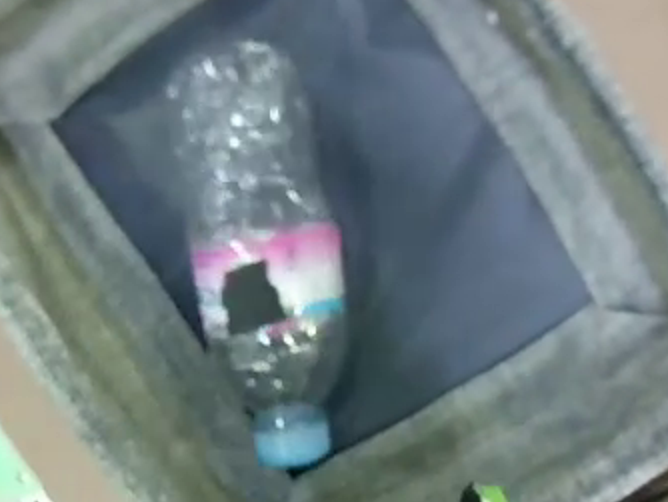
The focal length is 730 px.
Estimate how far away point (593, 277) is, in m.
0.29
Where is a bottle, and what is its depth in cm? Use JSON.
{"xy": [263, 229], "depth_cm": 26.5}
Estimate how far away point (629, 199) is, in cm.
25.2
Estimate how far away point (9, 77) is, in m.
0.31
